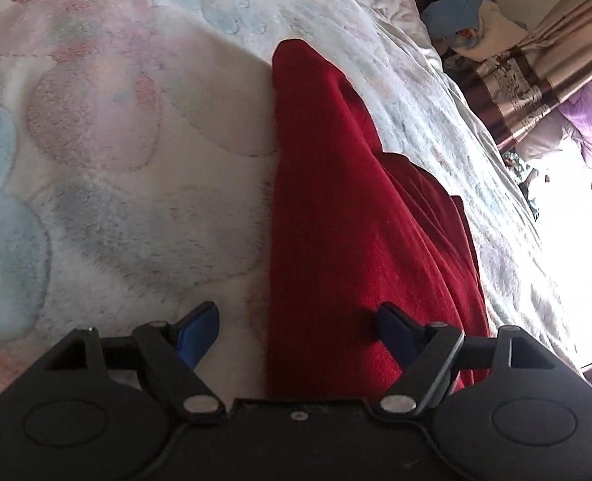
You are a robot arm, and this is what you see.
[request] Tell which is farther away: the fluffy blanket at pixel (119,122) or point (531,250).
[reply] point (531,250)
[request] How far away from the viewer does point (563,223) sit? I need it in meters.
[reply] 2.008 m
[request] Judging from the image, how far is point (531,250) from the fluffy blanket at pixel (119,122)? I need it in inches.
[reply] 32.2 in
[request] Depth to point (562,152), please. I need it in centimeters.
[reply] 130.9 cm
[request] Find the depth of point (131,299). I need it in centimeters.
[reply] 12.2 cm
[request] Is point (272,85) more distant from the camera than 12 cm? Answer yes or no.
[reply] yes
